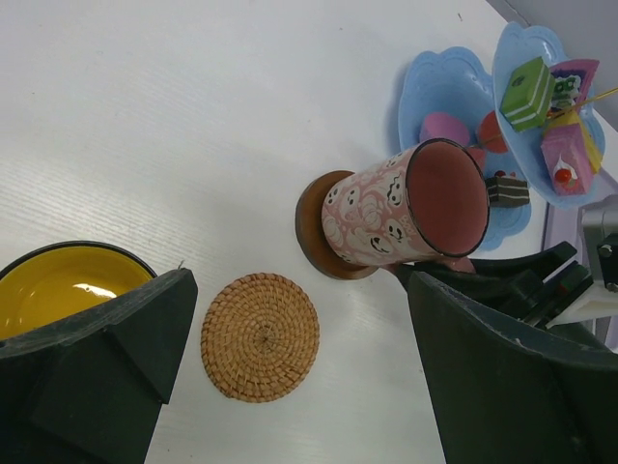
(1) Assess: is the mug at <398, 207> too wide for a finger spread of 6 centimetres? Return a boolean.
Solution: True
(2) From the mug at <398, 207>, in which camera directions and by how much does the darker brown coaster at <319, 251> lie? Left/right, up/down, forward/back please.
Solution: 5.2 centimetres left, then 3.4 centimetres down, then 9.4 centimetres forward.
